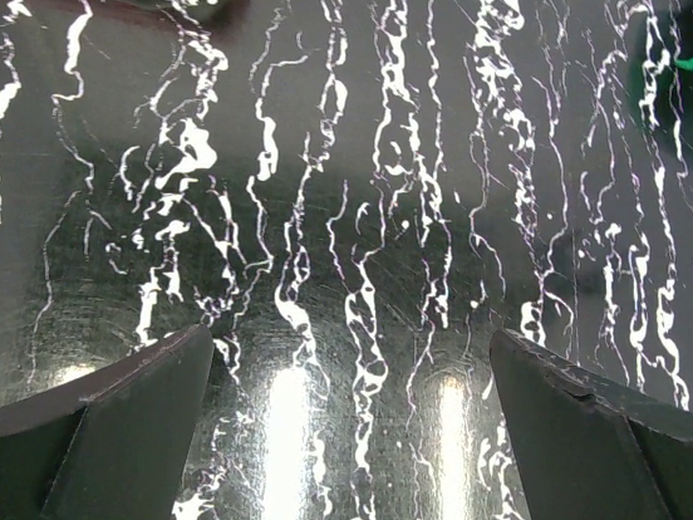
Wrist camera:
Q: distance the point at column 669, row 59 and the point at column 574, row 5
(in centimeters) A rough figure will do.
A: Approximately 15 centimeters.
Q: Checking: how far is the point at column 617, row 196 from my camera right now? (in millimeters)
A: Maybe 499 millimeters.
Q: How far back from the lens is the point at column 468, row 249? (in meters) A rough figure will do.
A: It's 0.43 meters away.
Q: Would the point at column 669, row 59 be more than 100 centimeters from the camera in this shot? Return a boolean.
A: False
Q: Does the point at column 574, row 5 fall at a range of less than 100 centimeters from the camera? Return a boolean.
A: True
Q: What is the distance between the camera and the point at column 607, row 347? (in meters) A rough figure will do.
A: Looks like 0.45 meters.
